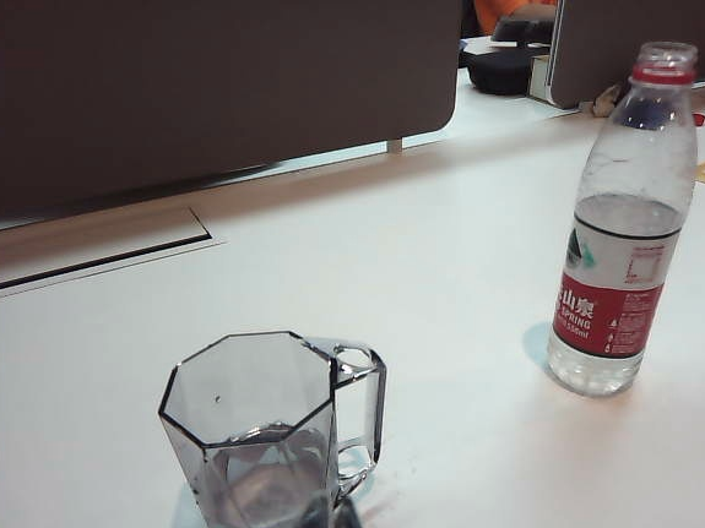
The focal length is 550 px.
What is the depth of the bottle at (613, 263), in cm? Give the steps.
True span ≈ 22.6 cm
Edges: (575, 390), (680, 43)
Span in pixels = √((680 − 575)² + (390 − 43)²) = 363 px
Distance from the camera = focal length × true span ÷ span in pixels = 550 × 22.6 ÷ 363 = 34.2 cm
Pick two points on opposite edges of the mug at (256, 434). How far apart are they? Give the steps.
True span ≈ 10.5 cm
Edges: (193, 490), (359, 344)
Span in pixels = √((359 − 193)² + (490 − 344)²) = 221 px
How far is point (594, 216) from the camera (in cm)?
33.7
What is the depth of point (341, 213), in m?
0.653
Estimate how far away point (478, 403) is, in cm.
39.0
